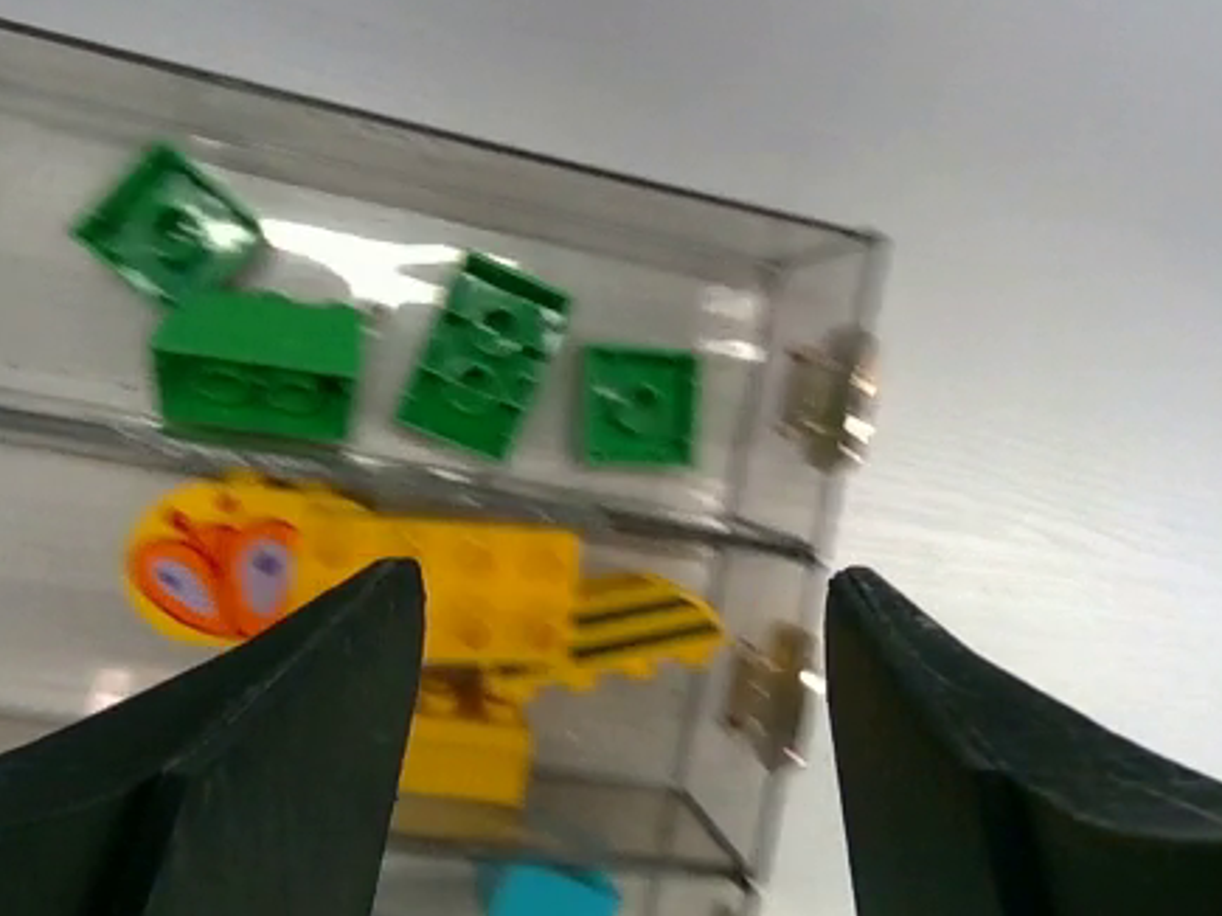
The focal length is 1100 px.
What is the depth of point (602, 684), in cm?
31.3
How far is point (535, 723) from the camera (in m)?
0.31
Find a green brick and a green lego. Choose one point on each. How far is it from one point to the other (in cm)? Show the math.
Green brick: at (641, 394), depth: about 29.5 cm
Green lego: at (172, 231), depth: about 25.8 cm
Gap in the image plane: about 11.6 cm
Depth gap = 29.5 - 25.8 = 3.7 cm
Distance = sqrt(gap in the image plane^2 + depth gap^2) = sqrt(11.6^2 + 3.7^2) = 12.2 cm
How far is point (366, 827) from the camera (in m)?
0.12
